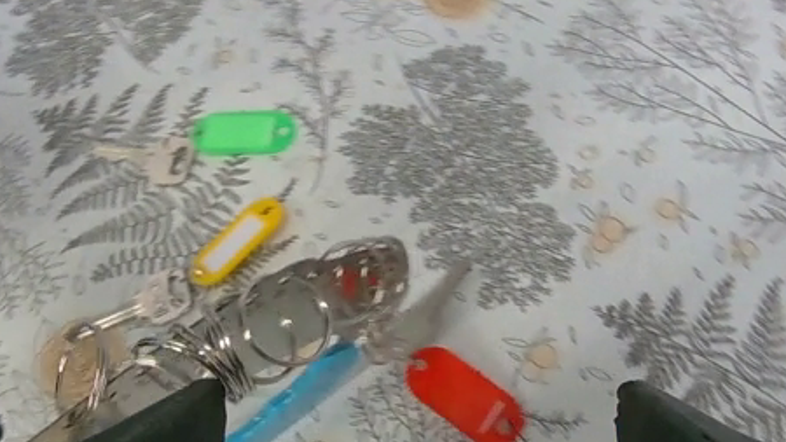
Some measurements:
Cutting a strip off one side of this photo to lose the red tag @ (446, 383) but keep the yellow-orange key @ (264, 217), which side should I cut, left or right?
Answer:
right
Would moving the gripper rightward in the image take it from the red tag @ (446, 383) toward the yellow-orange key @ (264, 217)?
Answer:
no
